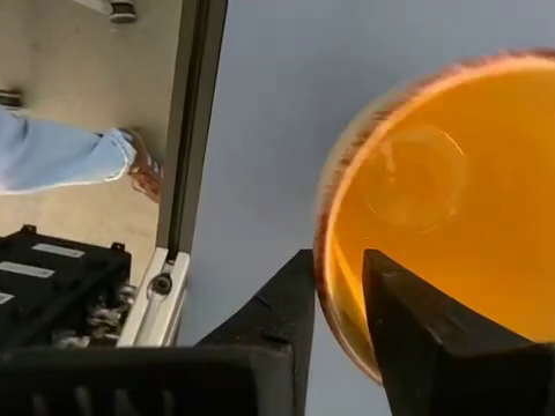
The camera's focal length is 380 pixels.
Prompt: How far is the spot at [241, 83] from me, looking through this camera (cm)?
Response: 17.9cm

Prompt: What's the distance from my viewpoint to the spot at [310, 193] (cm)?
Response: 18.9cm

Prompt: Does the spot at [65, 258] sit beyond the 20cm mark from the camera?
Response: Yes

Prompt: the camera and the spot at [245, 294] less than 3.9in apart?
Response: No

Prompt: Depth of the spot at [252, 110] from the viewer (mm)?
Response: 182mm

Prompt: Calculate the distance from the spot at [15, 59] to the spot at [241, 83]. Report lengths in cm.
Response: 109.2cm

